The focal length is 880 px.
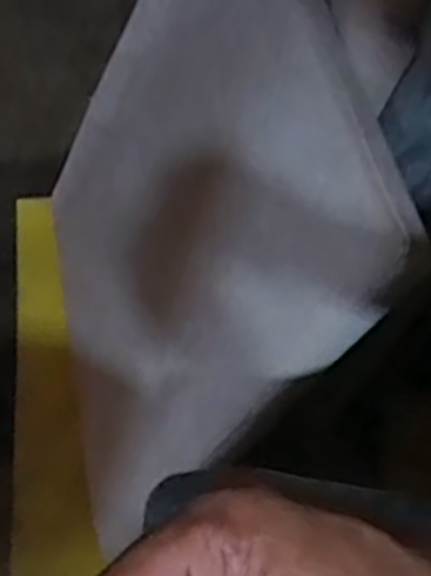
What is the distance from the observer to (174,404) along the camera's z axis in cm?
105.6

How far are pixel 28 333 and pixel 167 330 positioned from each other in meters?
0.416

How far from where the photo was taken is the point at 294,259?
0.885m

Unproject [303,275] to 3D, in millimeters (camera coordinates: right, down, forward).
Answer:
(86, -12, 867)

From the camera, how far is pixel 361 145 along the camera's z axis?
81.8 centimetres

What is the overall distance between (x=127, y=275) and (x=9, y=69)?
0.756 meters

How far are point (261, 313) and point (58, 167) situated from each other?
778mm

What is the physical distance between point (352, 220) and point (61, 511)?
2.192 feet

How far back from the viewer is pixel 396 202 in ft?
2.607

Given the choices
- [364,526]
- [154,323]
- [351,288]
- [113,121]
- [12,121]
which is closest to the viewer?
[364,526]

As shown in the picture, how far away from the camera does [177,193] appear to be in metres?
1.125

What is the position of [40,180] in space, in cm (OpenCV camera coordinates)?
(-31.3, -19.1, 159.4)

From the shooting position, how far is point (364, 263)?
772 millimetres

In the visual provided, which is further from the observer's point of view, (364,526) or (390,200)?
(390,200)

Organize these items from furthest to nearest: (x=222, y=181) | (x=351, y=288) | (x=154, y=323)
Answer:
(x=154, y=323) > (x=222, y=181) > (x=351, y=288)

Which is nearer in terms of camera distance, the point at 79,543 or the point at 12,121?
the point at 79,543

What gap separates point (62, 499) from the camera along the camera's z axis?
49.41 inches

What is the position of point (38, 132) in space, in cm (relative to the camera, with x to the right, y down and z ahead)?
(-34.9, -30.5, 175.6)

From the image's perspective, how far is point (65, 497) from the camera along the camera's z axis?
4.117ft

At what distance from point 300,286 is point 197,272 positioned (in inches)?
8.35

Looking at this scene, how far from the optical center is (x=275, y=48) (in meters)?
0.976

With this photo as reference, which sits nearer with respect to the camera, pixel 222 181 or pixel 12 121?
pixel 222 181

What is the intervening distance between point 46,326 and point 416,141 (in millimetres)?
728
